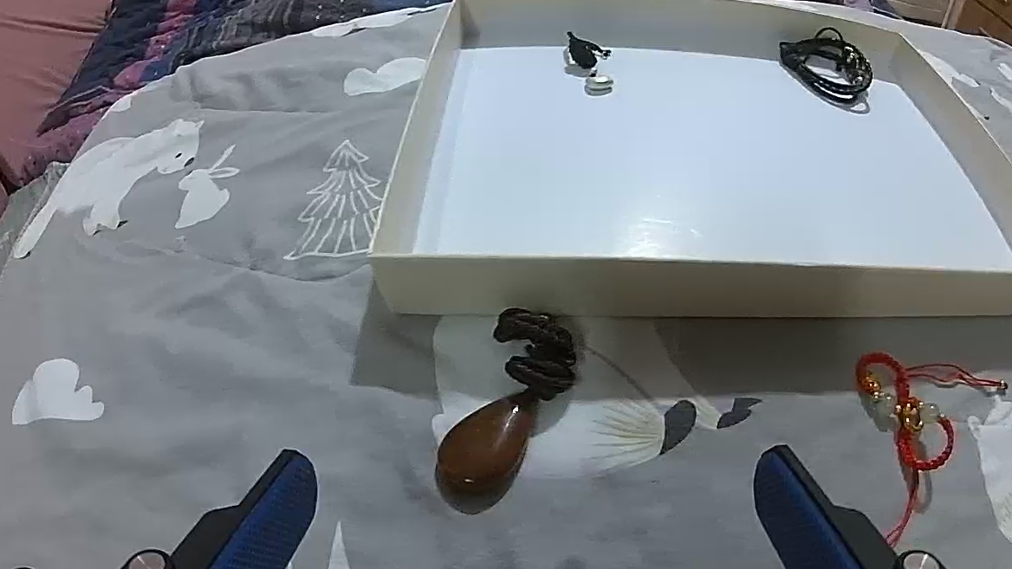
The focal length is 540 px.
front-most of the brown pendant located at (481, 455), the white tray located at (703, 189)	the brown pendant
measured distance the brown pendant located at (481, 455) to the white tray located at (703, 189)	16 cm
